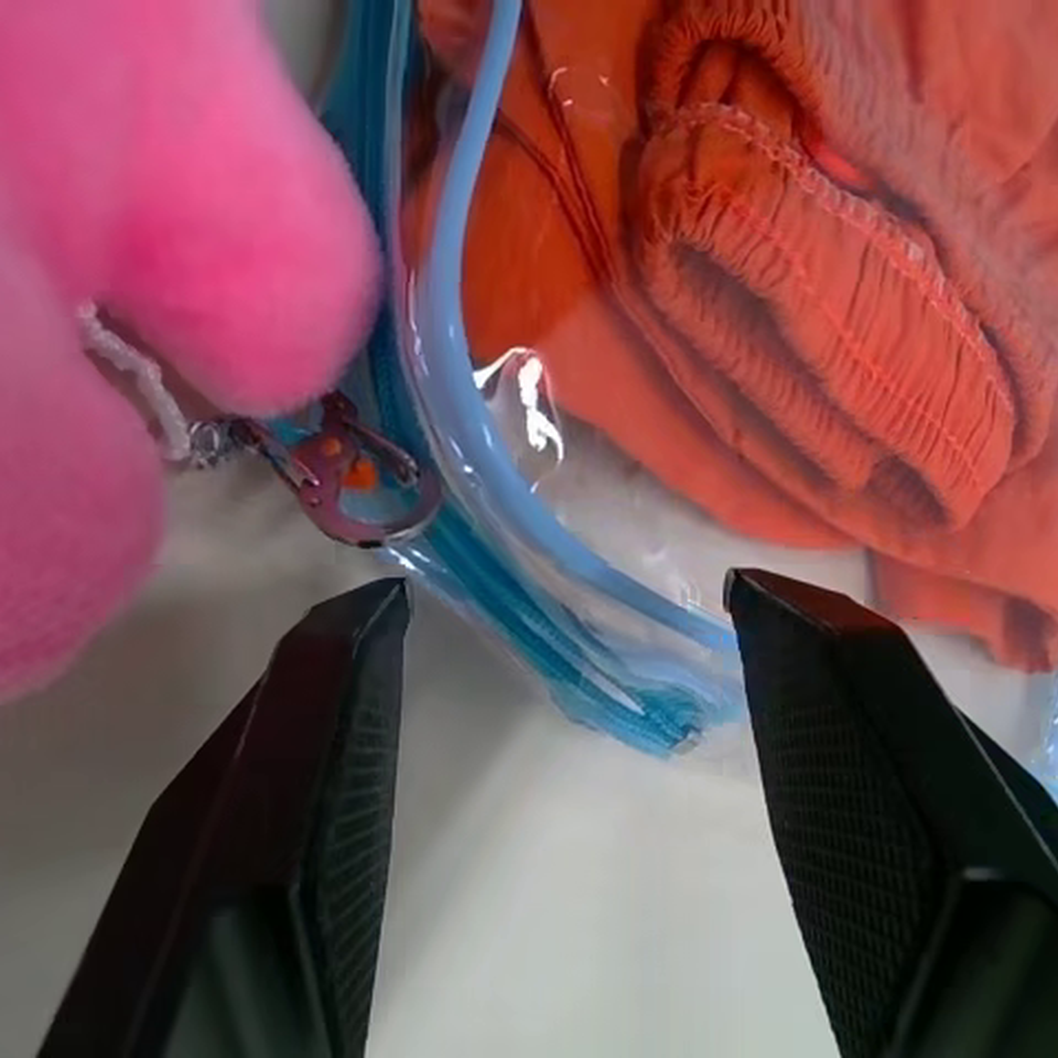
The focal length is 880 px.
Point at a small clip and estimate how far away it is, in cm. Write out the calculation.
Position in the image: (318, 463)
Endpoints: (301, 502), (372, 430)
Apparent size = √((372 − 301)² + (502 − 430)²) = 101 px
Actual size ≈ 1.2 cm
Depth = focal length × actual size ÷ apparent size = 880 × 1.2 ÷ 101 = 10.5 cm
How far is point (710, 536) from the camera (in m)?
0.15
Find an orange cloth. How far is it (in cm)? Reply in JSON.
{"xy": [907, 340], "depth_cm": 13.5}
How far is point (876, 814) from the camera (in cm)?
6.6
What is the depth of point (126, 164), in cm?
7.2
